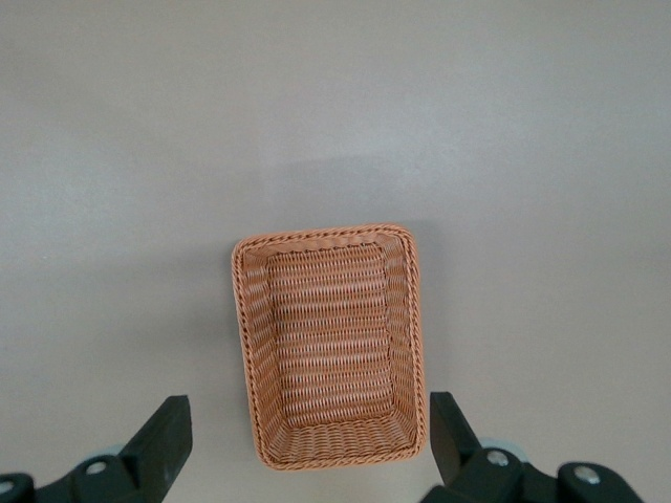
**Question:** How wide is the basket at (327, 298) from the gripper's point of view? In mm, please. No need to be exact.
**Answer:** 241 mm

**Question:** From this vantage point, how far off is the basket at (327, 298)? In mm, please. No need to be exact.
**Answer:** 594 mm

